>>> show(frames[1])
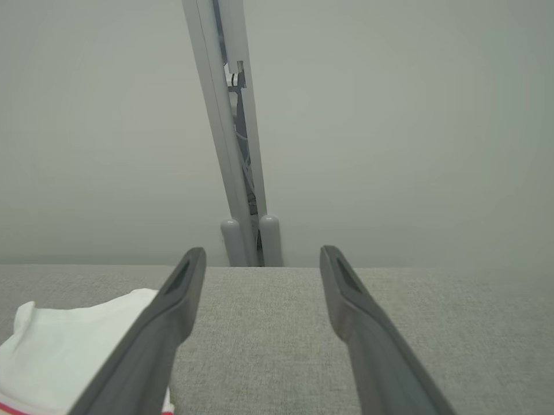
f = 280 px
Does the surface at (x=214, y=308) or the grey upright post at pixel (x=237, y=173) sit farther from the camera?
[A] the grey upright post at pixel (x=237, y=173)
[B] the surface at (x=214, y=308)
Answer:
A
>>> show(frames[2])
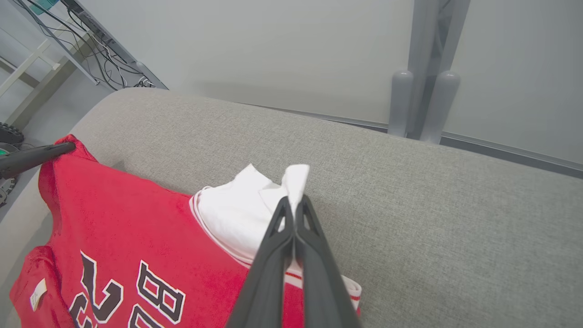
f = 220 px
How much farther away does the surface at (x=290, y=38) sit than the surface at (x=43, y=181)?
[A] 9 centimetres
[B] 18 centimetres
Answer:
B
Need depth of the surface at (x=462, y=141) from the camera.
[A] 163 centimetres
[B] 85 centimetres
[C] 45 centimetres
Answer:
C
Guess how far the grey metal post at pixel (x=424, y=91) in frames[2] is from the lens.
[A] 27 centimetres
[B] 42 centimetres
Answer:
B
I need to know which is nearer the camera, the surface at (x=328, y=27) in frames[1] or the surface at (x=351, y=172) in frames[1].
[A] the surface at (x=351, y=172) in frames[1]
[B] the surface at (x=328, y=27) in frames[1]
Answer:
B
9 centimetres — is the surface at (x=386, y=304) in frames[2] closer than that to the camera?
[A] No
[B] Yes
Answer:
A
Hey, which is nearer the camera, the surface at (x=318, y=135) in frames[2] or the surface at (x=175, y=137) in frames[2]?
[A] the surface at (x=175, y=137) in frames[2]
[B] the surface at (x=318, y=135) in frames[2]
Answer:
B
